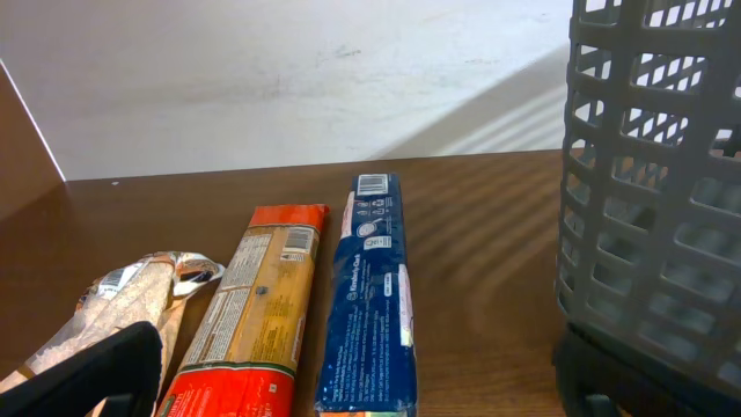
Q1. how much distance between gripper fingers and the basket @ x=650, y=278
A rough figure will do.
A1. 17 cm

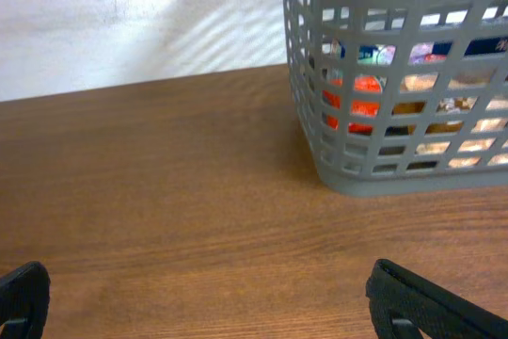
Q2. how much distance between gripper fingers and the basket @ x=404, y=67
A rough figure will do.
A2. 20 cm

